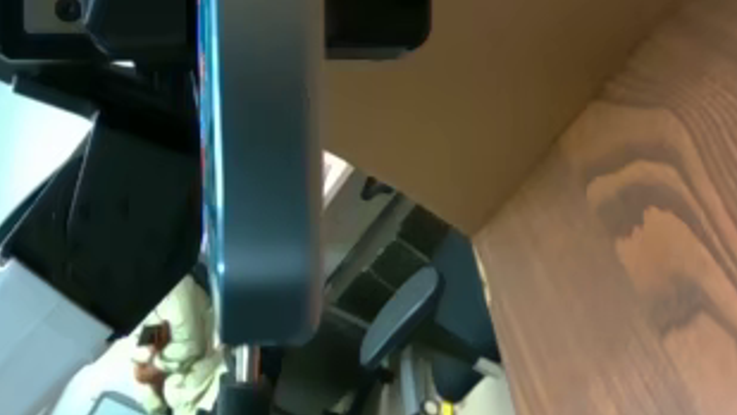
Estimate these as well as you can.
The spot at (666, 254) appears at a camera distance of 24.0 inches.
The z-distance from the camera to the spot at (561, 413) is 24.3 inches.
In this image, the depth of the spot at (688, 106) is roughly 26.8 inches.
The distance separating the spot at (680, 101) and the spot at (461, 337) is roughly 29.7 inches.
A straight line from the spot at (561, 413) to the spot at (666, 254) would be 5.6 inches long.
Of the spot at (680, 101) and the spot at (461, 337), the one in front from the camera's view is the spot at (680, 101).
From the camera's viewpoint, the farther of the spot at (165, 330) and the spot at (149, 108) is the spot at (165, 330).
